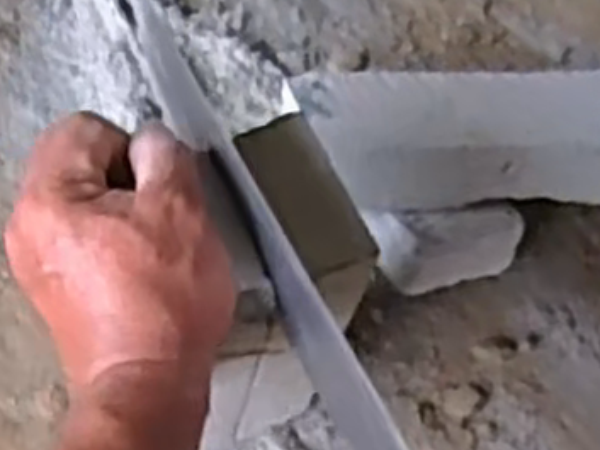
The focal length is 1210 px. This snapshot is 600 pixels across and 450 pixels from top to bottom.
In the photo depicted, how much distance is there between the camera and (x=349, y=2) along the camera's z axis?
30.11 inches

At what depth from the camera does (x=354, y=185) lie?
2.172ft

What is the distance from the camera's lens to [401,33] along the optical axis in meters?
0.76

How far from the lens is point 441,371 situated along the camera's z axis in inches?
26.90

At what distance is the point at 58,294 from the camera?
445 mm

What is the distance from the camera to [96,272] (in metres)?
0.44

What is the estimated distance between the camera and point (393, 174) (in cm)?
66.0

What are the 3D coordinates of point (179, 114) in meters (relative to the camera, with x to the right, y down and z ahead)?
(-0.072, -0.065, 0.709)

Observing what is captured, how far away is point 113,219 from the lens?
438mm

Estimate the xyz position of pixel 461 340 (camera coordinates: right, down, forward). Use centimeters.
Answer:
(8.9, 6.5, 69.1)

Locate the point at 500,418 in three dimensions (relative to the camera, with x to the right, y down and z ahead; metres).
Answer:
(0.109, 0.106, 0.680)

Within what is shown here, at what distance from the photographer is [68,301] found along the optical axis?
442mm
